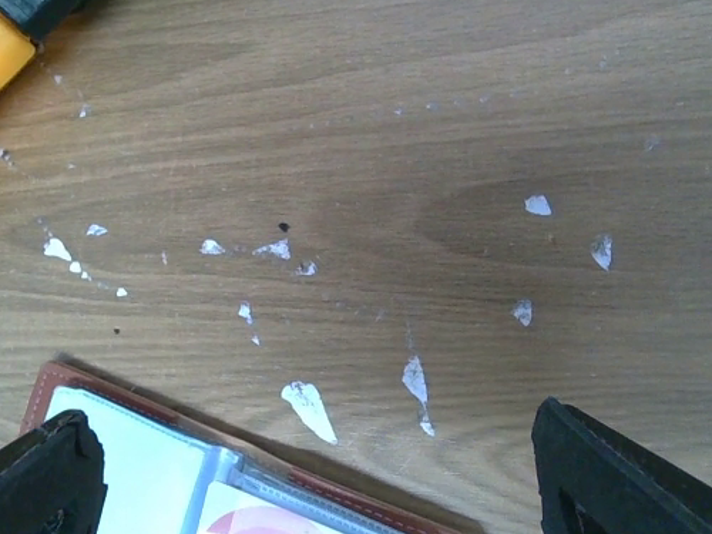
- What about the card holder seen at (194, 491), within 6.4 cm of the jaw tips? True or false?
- false
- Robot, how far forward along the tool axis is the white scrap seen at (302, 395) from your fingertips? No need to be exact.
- approximately 6 cm
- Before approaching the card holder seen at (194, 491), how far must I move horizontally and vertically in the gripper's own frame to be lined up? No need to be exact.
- left: 4 cm and down: 7 cm
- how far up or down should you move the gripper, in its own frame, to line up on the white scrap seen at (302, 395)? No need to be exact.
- down: 5 cm
